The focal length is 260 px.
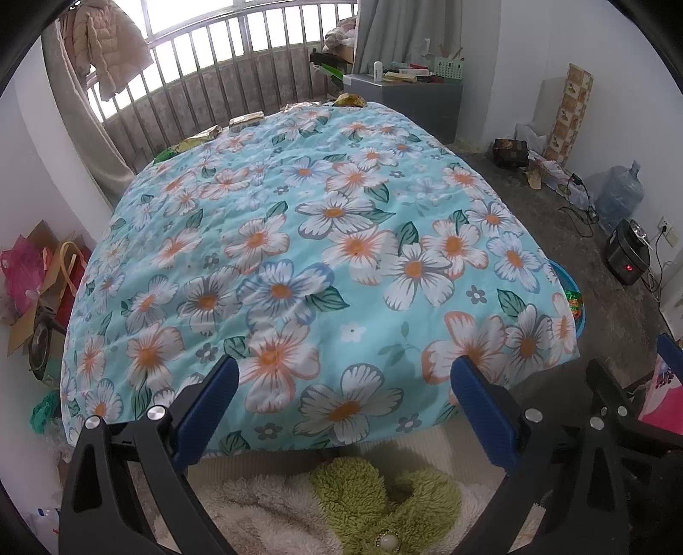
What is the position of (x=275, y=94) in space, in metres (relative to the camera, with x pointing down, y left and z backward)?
(-1.654, 0.574, -1.761)

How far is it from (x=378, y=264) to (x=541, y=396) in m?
0.733

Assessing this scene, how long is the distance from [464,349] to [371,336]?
6.7 cm

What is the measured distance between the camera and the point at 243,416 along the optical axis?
0.146m

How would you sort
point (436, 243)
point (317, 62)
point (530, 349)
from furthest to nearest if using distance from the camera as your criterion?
point (317, 62)
point (436, 243)
point (530, 349)

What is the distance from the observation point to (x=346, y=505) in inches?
5.28

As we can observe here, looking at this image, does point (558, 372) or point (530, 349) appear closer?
point (530, 349)

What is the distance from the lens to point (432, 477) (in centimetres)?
13.9

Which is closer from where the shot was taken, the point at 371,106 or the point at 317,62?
the point at 371,106

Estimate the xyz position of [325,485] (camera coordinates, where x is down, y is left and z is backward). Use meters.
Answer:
(0.139, 0.011, -0.145)

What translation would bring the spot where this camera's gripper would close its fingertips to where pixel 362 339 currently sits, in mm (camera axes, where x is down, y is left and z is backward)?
(0, -14, -43)

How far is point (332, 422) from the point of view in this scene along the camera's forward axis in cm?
16.0

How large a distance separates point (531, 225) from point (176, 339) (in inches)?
49.68

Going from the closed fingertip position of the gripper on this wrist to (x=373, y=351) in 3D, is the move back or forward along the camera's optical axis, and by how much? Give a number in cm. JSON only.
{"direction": "forward", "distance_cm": 3.6}

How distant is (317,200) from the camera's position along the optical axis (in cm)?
26.1

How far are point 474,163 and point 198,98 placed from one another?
2.102 meters

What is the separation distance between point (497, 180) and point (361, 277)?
1309mm

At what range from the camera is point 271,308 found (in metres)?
0.194

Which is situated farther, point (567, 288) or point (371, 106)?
point (567, 288)

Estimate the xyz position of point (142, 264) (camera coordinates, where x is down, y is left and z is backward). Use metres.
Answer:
(-0.025, 0.225, -0.234)

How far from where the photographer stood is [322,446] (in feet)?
0.544

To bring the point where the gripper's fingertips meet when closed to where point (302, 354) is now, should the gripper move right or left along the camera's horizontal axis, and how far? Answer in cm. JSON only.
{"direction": "left", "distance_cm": 2.6}

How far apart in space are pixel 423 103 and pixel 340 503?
141.9 centimetres

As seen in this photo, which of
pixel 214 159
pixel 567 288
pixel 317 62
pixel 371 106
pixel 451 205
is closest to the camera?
pixel 451 205

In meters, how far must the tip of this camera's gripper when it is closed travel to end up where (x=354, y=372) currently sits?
0.035

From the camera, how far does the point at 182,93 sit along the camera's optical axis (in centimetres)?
137.5

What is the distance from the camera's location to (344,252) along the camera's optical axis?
0.718 ft
